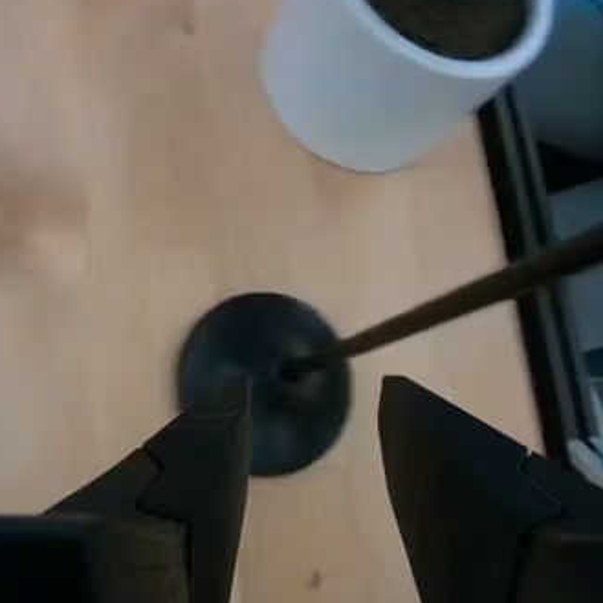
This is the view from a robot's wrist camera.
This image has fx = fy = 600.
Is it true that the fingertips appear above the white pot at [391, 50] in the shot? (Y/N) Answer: N
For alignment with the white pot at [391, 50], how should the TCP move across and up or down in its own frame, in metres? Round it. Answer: 0.03 metres right / 0.07 metres up
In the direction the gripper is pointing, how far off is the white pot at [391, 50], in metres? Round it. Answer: about 0.12 metres
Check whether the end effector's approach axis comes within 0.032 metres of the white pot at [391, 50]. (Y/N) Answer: N
